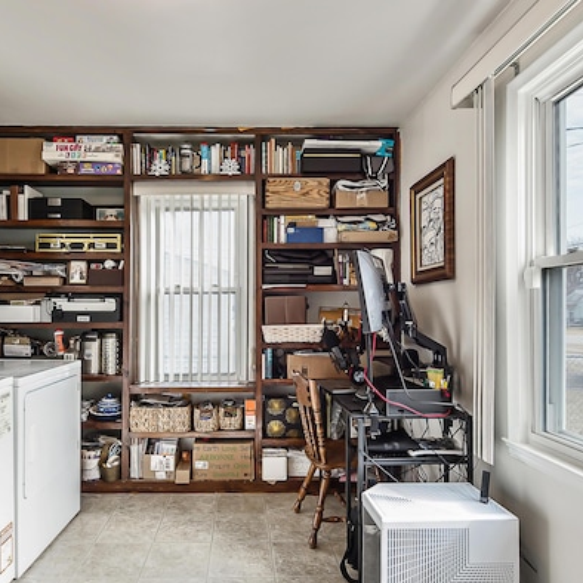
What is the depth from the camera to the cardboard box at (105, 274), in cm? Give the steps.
Edges: (87, 273), (123, 273)
Actual span across the line of sight: about 25.8 cm
Span in the image = 123 - 87 = 36 px
Focal length: about 480 px
Distance from the camera = focal length * actual span / span in the image = 480 * 25.8 / 36 = 344.0 cm
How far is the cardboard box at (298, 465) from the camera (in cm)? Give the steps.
Edges: (298, 449), (298, 478)
Actual span across the line of sight: about 20.5 cm
Span in the image = 478 - 449 = 29 px
Distance from the camera = focal length * actual span / span in the image = 480 * 20.5 / 29 = 339.3 cm
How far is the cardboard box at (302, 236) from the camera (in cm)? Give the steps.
Edges: (285, 235), (323, 235)
Actual span across the line of sight: about 26.6 cm
Span in the image = 323 - 285 = 38 px
Distance from the camera = focal length * actual span / span in the image = 480 * 26.6 / 38 = 336.0 cm
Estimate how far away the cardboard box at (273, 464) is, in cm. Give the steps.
Edges: (274, 448), (274, 483)
Actual span across the line of sight: about 24.6 cm
Span in the image = 483 - 448 = 35 px
Distance from the camera = focal length * actual span / span in the image = 480 * 24.6 / 35 = 337.4 cm
